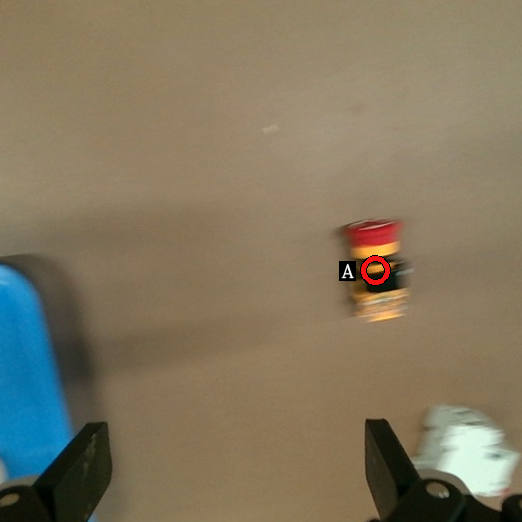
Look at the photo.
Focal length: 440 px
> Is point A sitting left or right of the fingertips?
right
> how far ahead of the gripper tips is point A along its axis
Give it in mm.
roughly 179 millimetres
